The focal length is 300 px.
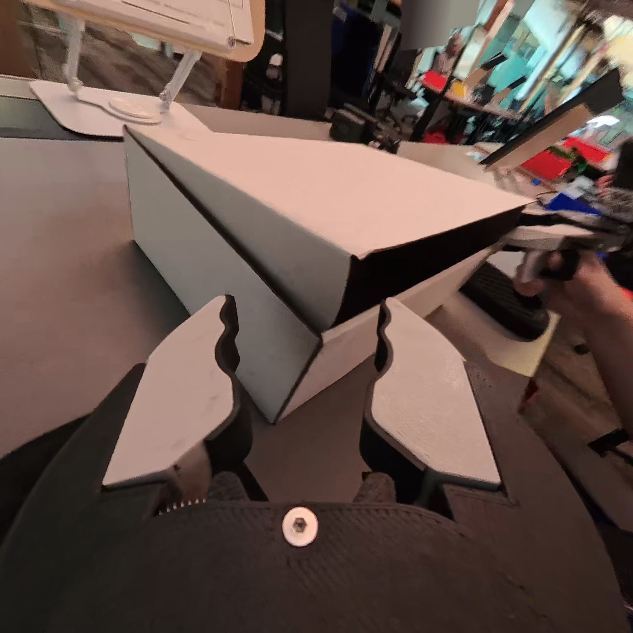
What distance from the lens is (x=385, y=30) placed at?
3.079 meters

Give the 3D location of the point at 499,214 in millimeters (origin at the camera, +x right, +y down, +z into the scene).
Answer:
(146, -81, 243)

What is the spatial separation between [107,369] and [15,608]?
0.618 ft

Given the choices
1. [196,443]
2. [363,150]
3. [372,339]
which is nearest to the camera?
[196,443]

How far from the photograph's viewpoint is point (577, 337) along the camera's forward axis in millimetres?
2120

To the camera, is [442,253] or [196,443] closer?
[196,443]

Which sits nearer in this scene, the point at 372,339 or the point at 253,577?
the point at 253,577

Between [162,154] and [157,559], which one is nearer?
[157,559]

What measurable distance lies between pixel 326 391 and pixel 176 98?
3231 mm

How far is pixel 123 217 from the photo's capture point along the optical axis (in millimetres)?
310

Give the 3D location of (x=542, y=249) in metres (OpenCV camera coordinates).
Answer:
(0.226, -0.067, 0.308)

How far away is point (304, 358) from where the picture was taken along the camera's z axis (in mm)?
163

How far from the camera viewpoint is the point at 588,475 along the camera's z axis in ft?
1.449

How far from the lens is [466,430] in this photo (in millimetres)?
71

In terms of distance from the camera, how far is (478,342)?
0.387 m

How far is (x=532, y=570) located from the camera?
0.049 meters

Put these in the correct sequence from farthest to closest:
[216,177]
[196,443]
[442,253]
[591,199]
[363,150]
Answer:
[591,199] > [363,150] > [442,253] > [216,177] > [196,443]

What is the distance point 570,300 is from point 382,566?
1.416 ft

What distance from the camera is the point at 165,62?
125.84 inches

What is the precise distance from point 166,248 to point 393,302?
204 millimetres

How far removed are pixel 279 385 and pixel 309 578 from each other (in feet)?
0.484

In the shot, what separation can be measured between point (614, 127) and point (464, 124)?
7.291ft

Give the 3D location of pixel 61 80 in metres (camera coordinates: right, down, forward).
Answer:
(-1.799, -1.658, 2.074)
